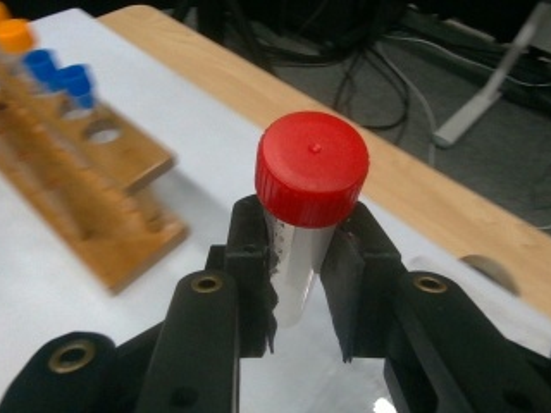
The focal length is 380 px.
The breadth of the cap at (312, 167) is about 0.017 metres.
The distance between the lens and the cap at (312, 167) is 0.057 metres.
